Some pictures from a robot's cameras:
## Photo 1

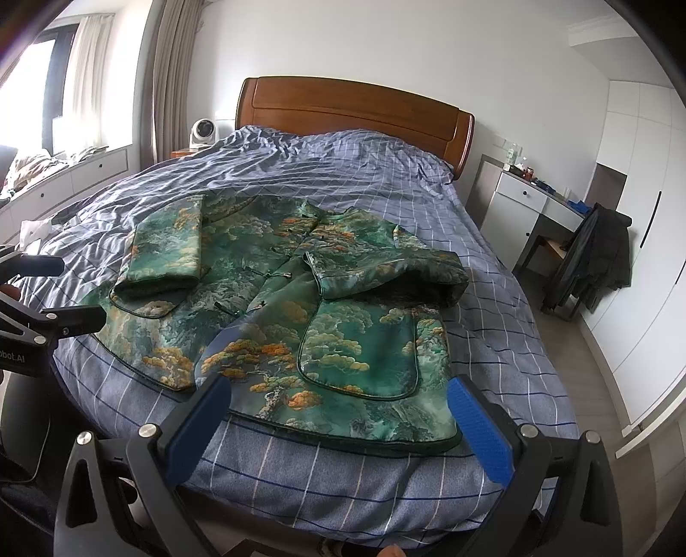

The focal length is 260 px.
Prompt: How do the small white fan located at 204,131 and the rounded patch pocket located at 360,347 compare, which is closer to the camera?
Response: rounded patch pocket

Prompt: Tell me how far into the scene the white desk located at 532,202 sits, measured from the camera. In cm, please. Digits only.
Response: 134.7

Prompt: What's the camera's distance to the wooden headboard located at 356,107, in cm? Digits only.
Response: 153.6

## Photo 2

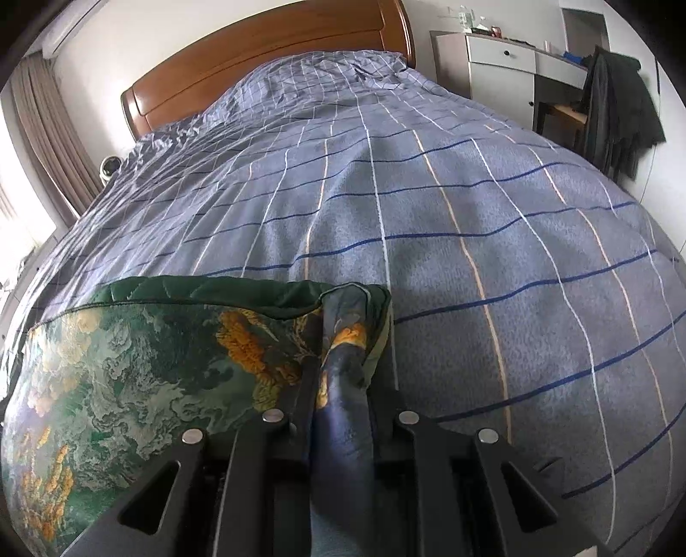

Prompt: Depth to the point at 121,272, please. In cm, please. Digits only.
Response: 24.5

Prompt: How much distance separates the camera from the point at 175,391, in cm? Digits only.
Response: 9.5

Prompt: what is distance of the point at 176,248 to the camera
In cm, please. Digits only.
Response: 22.8

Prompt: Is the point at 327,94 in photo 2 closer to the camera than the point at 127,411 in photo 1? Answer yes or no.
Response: no

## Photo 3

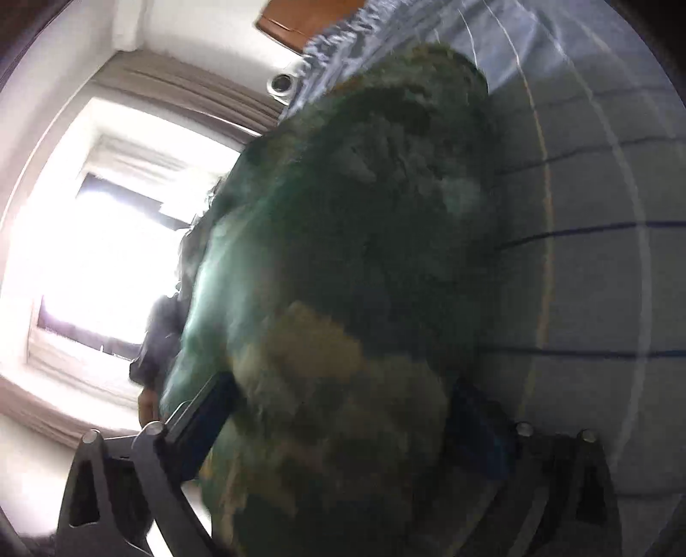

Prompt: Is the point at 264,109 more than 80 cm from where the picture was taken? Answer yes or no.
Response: yes

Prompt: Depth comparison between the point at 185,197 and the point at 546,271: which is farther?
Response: point at 185,197

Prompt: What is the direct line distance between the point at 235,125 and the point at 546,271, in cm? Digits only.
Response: 233.5

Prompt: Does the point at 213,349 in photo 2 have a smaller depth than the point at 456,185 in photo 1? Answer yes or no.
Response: yes

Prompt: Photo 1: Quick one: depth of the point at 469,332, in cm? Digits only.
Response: 39.7

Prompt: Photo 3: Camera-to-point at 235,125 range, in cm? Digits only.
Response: 172.1

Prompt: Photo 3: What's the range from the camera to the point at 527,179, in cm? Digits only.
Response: 9.3

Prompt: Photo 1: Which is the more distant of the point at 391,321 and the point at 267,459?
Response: point at 391,321

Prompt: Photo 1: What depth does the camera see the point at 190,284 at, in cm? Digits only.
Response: 33.8

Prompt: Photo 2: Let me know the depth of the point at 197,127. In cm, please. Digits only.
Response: 90.9

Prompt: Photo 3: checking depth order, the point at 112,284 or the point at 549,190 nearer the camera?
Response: point at 549,190

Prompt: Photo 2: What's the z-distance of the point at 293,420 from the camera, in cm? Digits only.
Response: 7.6

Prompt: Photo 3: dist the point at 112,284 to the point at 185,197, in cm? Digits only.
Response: 110.2

